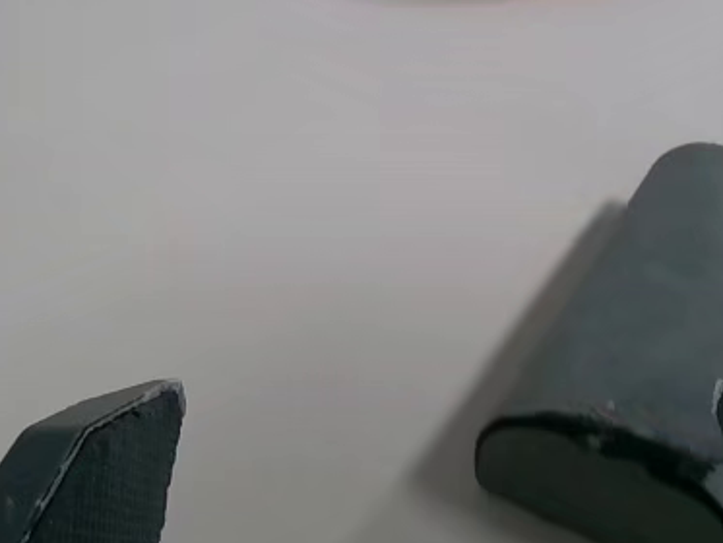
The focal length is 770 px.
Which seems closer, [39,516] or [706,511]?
[39,516]

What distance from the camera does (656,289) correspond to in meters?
0.191

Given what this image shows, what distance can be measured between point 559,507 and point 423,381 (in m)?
0.052

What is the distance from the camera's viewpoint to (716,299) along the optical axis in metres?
0.187

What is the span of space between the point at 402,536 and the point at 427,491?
1.4 cm

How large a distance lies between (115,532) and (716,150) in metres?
0.242

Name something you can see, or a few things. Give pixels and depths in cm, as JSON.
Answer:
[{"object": "grey case", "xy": [661, 357], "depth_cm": 16.6}]

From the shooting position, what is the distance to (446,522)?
0.538 ft

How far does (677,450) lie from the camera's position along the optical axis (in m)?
0.142

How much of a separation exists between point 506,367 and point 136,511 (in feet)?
0.465

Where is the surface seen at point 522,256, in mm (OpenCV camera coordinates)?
(52, -4, 251)

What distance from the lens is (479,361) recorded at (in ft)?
0.686

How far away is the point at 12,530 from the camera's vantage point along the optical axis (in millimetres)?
61

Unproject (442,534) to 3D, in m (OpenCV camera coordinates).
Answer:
(0.018, 0.057, 0.161)

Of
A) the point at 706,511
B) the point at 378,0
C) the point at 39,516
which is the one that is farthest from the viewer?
the point at 378,0

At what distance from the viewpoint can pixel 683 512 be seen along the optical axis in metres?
0.145

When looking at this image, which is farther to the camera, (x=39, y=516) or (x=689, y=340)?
(x=689, y=340)

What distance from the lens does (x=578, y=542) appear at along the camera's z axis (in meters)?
0.162
